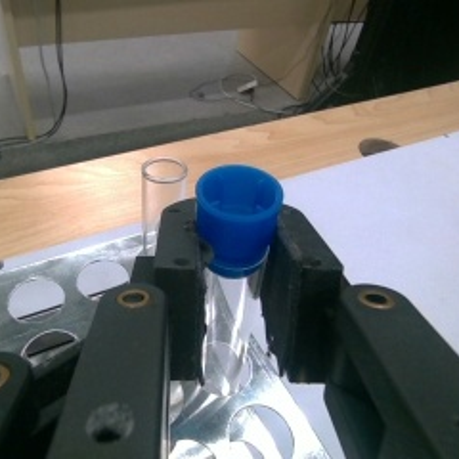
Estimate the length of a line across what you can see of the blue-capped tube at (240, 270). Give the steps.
True size ≈ 5.8 cm
Opposite edges: (240, 165), (240, 387)
Apparent size = 387 - 165 = 222 px
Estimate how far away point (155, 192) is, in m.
0.128
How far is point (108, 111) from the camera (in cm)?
166.9
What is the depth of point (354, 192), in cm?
31.8
